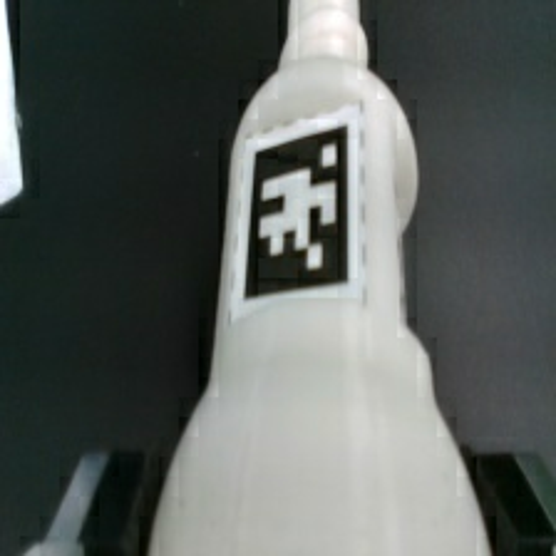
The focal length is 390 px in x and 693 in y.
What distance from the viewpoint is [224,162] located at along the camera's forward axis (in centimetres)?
12.6

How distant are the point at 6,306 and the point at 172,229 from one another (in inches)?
2.00

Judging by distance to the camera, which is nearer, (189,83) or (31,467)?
(31,467)

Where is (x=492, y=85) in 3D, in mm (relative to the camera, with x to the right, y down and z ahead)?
(68, -34, 128)

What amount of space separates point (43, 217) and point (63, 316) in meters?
0.021

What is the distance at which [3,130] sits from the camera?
0.427ft

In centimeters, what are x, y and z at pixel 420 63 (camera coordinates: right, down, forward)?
(4.6, -3.9, 13.0)

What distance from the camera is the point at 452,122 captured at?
0.126 m

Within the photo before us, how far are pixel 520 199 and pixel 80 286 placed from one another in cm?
13.4

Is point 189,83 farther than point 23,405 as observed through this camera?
Yes

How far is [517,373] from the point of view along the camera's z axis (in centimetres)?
11.1

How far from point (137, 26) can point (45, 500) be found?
0.090 m

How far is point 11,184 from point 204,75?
0.065 metres

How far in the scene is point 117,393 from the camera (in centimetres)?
11.2

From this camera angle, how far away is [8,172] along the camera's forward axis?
127mm

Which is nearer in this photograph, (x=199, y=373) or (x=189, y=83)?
(x=199, y=373)

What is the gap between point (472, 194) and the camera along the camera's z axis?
12.1 centimetres

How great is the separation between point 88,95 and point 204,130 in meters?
0.041

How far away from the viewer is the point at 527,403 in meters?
0.109

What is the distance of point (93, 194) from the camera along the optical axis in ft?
0.412

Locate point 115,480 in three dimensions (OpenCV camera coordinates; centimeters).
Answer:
(-3.3, 2.3, 7.8)
